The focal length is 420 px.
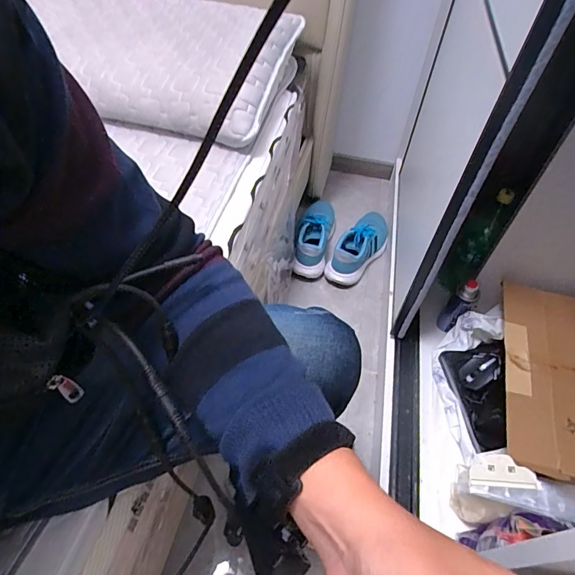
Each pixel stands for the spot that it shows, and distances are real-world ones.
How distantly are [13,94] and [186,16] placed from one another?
2.928ft

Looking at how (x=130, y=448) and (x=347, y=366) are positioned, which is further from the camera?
(x=347, y=366)

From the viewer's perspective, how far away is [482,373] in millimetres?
849

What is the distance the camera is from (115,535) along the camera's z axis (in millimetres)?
435

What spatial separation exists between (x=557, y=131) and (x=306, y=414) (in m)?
0.70

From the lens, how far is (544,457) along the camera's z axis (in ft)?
2.45

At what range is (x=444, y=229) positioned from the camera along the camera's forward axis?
0.72 meters

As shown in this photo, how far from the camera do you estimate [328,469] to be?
267 mm

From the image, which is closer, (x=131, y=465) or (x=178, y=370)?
(x=178, y=370)

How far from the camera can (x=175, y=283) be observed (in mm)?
354

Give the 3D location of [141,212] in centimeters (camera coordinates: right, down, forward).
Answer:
(-11.0, -5.6, 31.4)

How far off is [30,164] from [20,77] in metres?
0.04

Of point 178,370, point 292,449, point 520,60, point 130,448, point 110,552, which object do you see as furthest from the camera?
point 520,60

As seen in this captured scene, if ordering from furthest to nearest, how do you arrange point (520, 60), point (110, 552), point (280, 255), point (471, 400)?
point (280, 255) > point (471, 400) > point (520, 60) > point (110, 552)

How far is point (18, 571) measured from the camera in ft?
1.29

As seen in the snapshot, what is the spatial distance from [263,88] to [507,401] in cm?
75.6

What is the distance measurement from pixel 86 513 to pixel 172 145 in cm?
64.9

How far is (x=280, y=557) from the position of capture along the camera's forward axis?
0.900 ft

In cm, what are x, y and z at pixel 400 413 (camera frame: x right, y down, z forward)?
(22.9, 25.5, 84.5)

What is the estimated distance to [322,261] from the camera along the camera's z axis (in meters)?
1.20

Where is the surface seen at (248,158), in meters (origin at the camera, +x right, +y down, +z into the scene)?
(-0.073, -0.242, 0.784)

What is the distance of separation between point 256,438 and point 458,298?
0.75 meters
